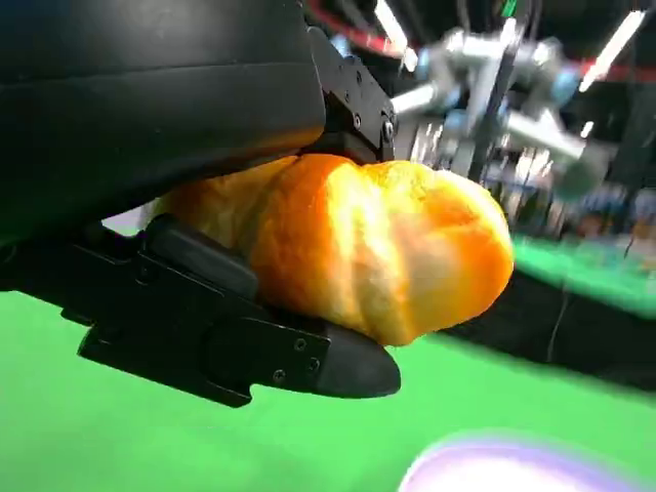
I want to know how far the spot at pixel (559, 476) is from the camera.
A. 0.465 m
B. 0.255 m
B
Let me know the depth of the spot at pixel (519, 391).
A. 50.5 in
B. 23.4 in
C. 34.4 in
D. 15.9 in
D
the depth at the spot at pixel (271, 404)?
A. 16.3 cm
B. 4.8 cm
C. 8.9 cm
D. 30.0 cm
D
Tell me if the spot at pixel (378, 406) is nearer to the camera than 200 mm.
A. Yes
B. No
B
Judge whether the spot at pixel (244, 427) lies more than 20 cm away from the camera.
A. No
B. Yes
B
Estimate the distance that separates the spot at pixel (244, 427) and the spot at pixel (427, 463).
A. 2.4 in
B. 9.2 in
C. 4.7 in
C
